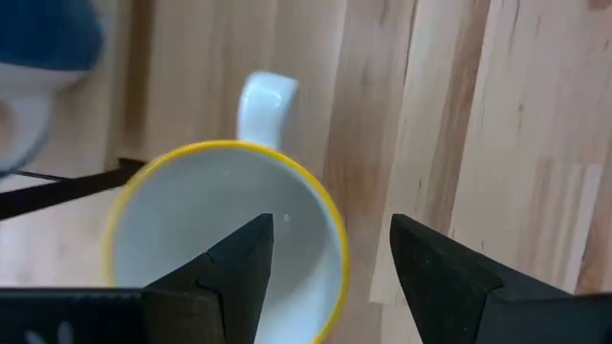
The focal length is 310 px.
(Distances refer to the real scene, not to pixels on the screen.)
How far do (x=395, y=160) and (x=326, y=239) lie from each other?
0.370 feet

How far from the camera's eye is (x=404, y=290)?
3.77 inches

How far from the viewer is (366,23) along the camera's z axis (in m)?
0.196

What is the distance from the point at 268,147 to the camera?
0.100 m

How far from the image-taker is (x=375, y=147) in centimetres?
20.2

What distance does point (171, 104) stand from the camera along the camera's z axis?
20.7 cm

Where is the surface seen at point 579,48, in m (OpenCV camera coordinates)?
(0.168, -0.078, 0.190)

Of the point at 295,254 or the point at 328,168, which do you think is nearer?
the point at 295,254

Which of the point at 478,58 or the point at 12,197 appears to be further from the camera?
the point at 478,58

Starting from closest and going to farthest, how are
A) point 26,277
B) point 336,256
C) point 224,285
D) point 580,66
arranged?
point 224,285, point 336,256, point 580,66, point 26,277

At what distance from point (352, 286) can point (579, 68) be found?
20.0 centimetres

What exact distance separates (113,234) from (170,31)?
153 mm

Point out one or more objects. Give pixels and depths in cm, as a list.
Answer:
- yellow-rimmed mug [191,210]: 11.2 cm

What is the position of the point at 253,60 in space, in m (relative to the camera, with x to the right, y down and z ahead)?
(-0.036, -0.074, 0.202)

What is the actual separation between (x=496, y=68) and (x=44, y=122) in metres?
0.266

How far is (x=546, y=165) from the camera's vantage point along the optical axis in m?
0.197

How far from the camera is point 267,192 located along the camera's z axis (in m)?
0.111

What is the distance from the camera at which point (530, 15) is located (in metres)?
0.190
